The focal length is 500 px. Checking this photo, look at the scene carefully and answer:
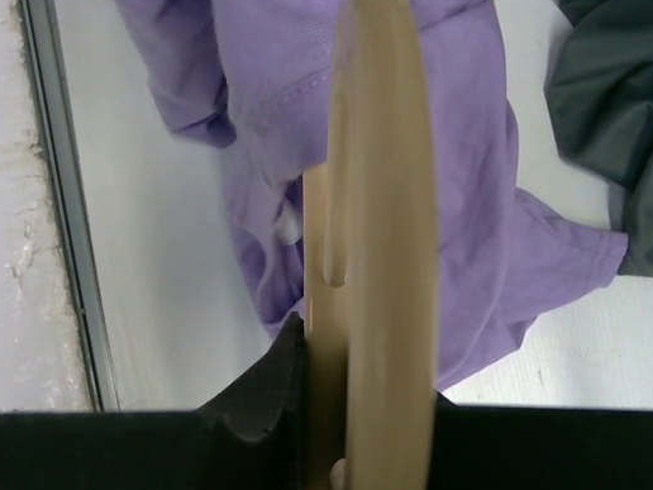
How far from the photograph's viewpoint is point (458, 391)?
1.066 feet

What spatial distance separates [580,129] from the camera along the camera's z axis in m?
0.34

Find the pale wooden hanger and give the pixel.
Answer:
(379, 182)

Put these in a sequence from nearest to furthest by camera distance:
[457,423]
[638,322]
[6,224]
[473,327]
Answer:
1. [457,423]
2. [473,327]
3. [6,224]
4. [638,322]

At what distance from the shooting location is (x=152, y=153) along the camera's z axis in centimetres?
32.8

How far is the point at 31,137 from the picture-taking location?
319 mm

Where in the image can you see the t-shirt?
(265,56)

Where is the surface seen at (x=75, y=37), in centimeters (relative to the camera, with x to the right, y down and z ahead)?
(-16.8, -13.8, 33.2)

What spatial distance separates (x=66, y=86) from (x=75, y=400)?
0.20 meters

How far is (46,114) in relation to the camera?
0.32m

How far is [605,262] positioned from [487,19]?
170mm

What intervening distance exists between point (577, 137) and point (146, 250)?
30.0cm

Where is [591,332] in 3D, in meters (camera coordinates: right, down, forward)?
(0.181, 0.060, 0.334)

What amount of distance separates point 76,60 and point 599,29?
34.4cm

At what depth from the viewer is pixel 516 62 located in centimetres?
35.1

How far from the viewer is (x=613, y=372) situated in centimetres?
33.3

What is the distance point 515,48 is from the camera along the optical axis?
1.155ft

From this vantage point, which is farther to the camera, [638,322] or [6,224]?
[638,322]
